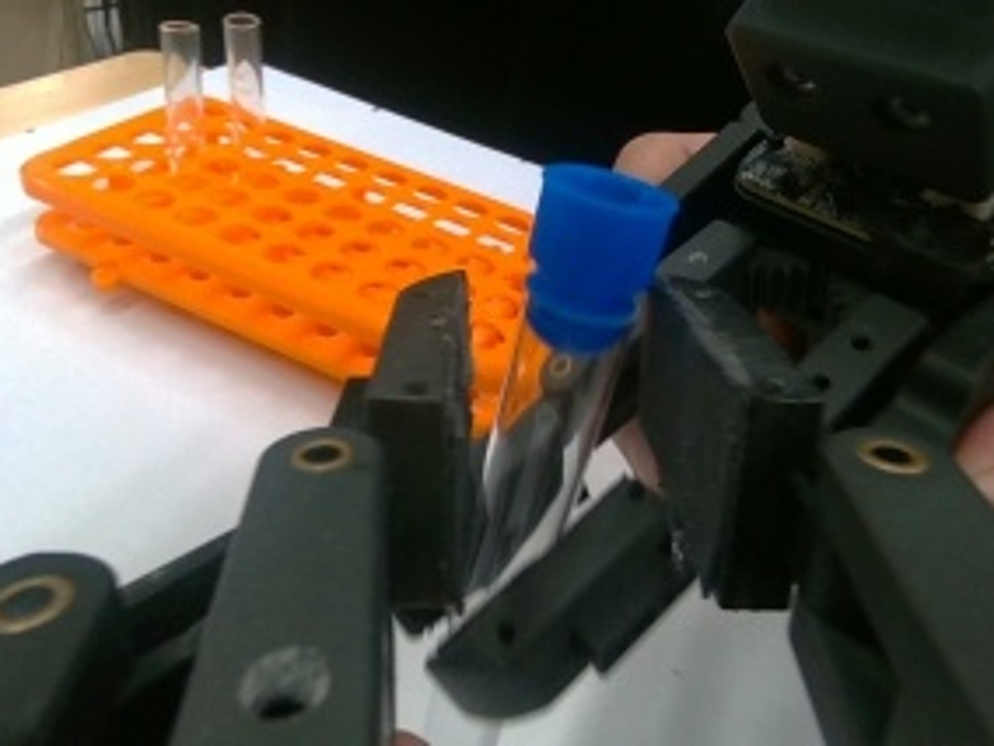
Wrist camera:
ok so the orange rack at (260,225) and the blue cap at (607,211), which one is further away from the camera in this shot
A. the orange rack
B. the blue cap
A. the orange rack
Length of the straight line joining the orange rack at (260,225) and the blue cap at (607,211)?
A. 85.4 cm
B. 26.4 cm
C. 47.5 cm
B. 26.4 cm
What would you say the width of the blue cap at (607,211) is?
1.4 cm.
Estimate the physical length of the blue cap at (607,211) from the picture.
2.2 cm.
